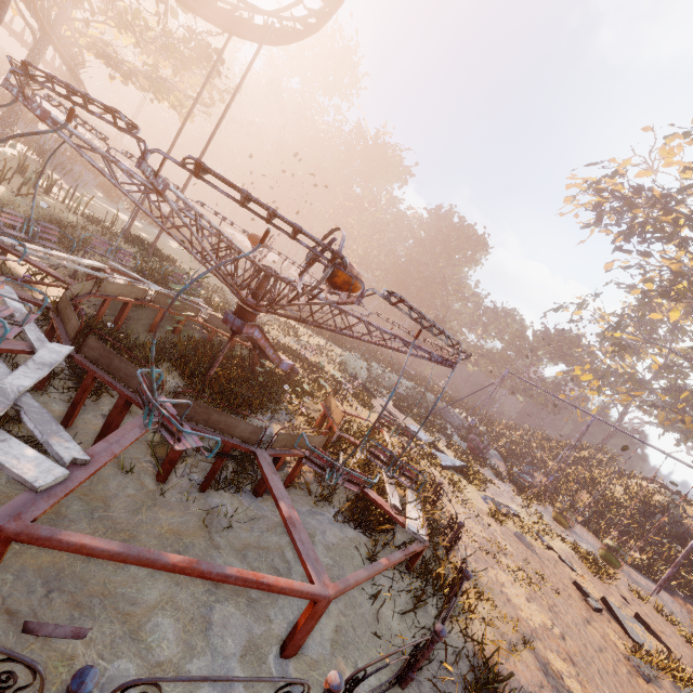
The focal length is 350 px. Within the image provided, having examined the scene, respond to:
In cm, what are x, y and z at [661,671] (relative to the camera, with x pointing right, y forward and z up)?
(848, 934, -877)

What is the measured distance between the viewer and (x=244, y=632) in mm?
4020

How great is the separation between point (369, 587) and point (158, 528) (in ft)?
11.2

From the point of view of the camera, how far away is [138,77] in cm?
2338

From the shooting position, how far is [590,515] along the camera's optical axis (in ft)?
72.6

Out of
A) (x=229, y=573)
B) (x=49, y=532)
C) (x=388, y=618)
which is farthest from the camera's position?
(x=388, y=618)

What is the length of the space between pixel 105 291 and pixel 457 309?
59434 mm

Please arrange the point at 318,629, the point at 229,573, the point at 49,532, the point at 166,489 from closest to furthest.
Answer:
the point at 49,532, the point at 229,573, the point at 318,629, the point at 166,489

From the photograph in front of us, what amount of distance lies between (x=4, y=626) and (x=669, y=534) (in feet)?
97.0

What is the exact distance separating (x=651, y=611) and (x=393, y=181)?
7684 cm

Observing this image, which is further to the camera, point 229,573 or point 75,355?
point 75,355

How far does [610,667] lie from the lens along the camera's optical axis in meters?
7.96

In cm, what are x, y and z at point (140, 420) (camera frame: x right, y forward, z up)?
(-295, 495, -106)

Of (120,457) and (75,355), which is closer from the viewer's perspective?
(75,355)

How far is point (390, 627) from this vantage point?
5.29 meters

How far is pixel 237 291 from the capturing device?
7297 mm

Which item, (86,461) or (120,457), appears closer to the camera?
(86,461)

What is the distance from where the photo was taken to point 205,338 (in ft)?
40.0

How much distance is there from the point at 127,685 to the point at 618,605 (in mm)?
16374

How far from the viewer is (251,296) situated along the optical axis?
8438mm

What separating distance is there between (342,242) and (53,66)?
42.8 meters

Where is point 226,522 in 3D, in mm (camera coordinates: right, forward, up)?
(-1944, 5629, -2858)

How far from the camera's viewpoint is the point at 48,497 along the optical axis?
318cm
